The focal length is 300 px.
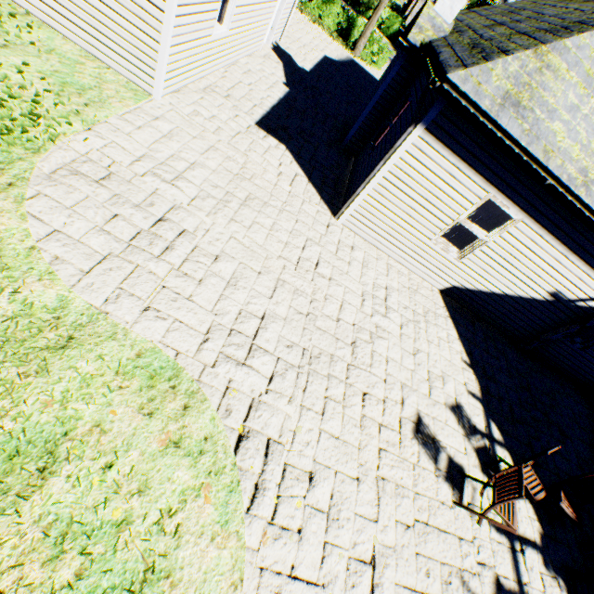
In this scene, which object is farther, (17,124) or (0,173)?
(17,124)

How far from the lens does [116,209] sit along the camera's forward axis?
4.53 metres

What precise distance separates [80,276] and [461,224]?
7395 millimetres

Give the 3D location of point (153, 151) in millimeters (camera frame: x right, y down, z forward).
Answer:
(-2688, -2722, 5566)

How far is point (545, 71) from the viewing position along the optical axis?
5.30 m

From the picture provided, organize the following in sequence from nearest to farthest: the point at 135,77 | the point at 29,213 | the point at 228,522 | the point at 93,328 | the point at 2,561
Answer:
the point at 2,561 → the point at 228,522 → the point at 93,328 → the point at 29,213 → the point at 135,77

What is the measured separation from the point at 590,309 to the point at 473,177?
505 centimetres

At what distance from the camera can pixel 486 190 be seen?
6.20m

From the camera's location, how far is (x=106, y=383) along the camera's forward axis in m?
3.32

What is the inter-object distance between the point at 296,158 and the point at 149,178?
433 cm

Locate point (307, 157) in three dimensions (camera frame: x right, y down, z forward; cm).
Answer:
(31, -402, 855)

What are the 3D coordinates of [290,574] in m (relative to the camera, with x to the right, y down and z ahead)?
(-0.07, 3.04, 3.25)

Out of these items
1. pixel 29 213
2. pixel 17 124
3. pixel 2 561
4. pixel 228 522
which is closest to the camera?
pixel 2 561

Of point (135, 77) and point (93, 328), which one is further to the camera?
point (135, 77)

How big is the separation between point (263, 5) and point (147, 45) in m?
5.50

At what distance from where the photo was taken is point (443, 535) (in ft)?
14.5

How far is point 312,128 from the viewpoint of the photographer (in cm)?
978

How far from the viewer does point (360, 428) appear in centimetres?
468

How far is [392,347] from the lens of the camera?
6.07m

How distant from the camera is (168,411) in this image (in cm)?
348

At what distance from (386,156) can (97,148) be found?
537 centimetres

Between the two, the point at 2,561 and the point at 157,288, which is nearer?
the point at 2,561

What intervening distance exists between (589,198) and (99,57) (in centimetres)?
1016
